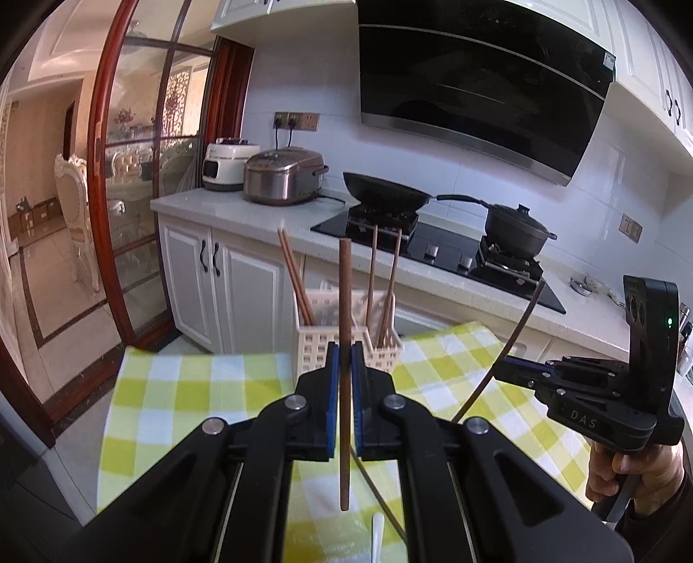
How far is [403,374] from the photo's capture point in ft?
1.487

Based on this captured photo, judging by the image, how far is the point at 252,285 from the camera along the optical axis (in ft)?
2.835

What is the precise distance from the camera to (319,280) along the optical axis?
75.5cm

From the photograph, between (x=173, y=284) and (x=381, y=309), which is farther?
(x=173, y=284)

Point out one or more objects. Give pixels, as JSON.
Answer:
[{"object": "brown chopstick", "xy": [345, 368]}]

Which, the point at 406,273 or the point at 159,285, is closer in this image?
the point at 406,273

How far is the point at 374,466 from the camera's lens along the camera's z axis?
29.2 centimetres

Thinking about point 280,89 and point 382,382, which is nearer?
point 382,382

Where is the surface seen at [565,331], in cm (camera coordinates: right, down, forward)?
(57.6, 12.0, 51.6)

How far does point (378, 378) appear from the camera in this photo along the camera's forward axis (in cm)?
9.3

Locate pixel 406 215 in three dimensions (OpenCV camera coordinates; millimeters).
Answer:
(199, -225, 834)

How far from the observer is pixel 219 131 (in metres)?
1.192

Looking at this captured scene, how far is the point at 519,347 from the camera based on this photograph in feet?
1.998

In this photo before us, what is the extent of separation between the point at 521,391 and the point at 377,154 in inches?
41.14

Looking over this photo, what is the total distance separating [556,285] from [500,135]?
0.594m

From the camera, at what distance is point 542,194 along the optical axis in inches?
34.62

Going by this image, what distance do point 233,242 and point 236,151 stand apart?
1.658 ft

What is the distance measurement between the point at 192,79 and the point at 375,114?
98.5 centimetres
